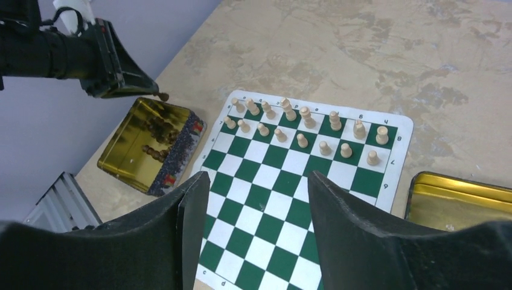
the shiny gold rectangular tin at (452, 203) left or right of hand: Right
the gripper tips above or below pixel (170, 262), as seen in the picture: Above
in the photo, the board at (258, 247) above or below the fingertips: Below
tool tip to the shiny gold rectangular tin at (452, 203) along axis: 0.064 meters
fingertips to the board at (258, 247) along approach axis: 0.047 meters
